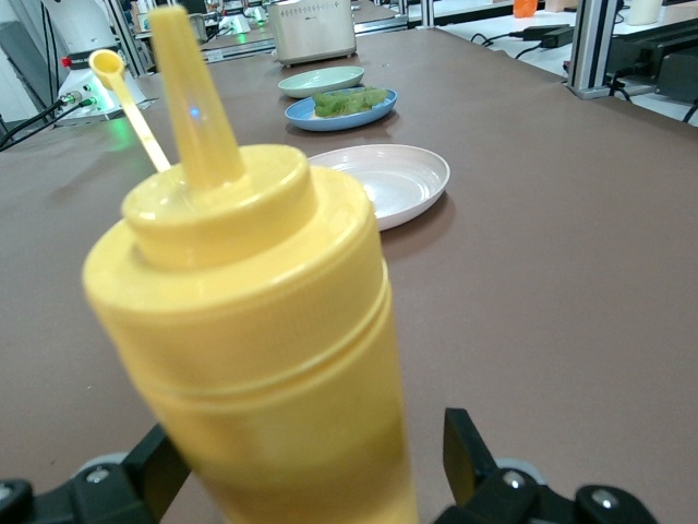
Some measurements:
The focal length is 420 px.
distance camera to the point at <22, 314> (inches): 14.6
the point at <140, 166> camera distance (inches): 26.8
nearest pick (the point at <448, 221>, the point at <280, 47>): point at <448, 221>
